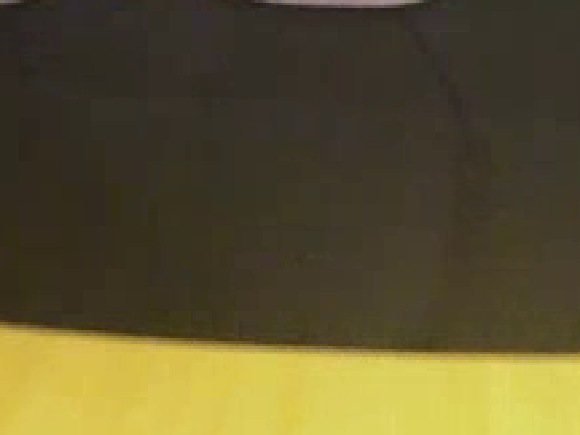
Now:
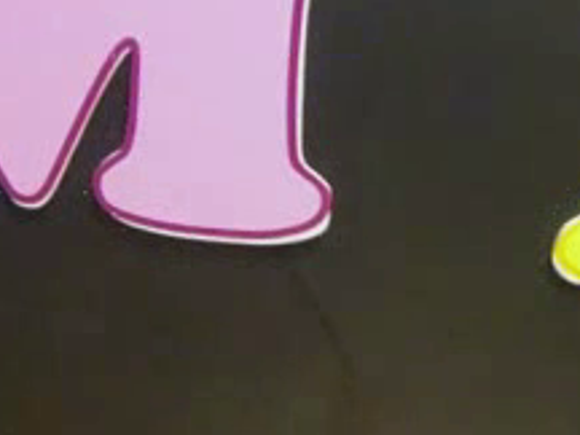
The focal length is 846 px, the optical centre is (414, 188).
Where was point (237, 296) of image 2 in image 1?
[356, 68]
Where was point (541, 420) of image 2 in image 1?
out of view
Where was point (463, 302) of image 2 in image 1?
out of view
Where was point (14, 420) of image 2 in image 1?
[115, 235]
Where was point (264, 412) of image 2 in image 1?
[386, 204]
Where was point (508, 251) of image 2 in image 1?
out of view
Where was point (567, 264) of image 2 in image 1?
out of view
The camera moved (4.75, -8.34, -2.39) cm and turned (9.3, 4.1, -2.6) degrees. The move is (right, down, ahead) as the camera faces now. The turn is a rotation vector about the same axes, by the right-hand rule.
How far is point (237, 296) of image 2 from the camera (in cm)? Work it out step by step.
Match in image 1: (356, 68)
Lens distortion: too large to triangulate
Depth by eye ≈ 56.8 cm
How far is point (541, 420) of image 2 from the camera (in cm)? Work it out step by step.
Match in image 1: out of view, so can't triangulate
Depth by eye ≈ 63.4 cm
